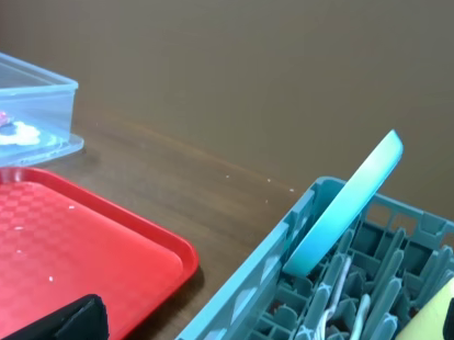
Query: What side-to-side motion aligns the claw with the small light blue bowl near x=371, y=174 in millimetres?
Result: 79 millimeters to the right
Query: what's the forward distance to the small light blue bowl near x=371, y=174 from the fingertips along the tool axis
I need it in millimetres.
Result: 206 millimeters
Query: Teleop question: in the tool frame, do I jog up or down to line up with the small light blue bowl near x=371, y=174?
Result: down
